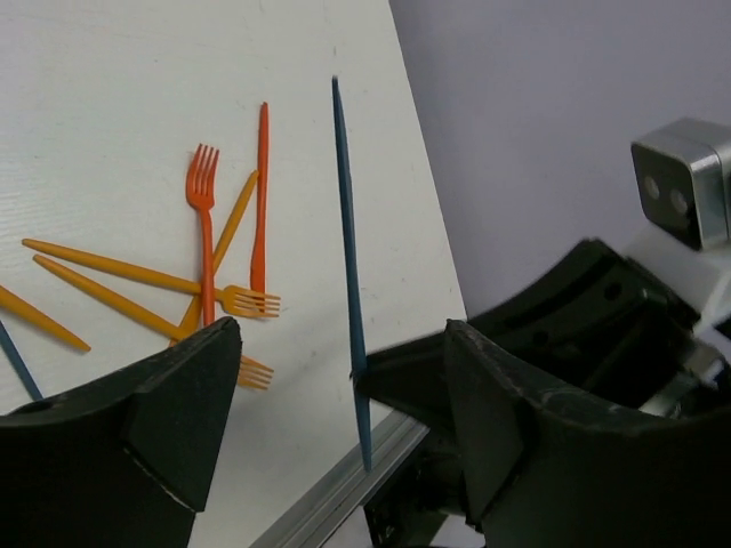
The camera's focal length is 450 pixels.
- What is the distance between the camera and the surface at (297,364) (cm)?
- 40.0 cm
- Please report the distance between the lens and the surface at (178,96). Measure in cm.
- 33.8 cm
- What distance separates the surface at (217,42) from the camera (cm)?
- 37.3 cm
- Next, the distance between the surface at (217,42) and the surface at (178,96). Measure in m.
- 0.072 m
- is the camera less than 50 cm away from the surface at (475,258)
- no
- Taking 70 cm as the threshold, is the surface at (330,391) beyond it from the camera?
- no
